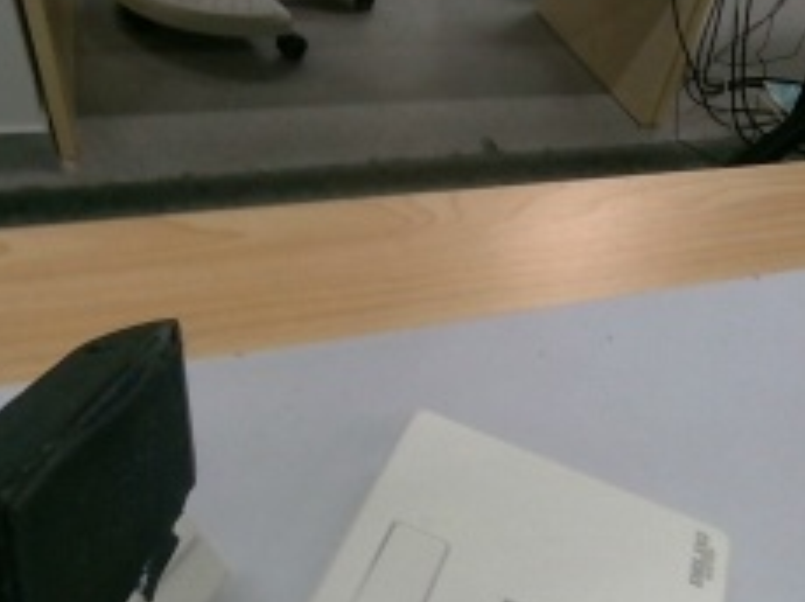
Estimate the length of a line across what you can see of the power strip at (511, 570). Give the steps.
Real size ≈ 9.2 cm
Edge pixels: (330, 570), (726, 570)
Size in the image = 726 - 330 = 396 px
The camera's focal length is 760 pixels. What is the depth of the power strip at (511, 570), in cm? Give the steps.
Distance from the camera = focal length × real size / size in the image = 760 × 9.2 / 396 = 17.7 cm
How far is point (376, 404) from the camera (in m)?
0.228
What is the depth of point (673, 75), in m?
1.612
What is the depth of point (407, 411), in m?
0.228
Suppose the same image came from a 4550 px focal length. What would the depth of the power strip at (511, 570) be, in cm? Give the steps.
Distance from the camera = focal length × real size / size in the image = 4550 × 9.2 / 396 = 105.7 cm
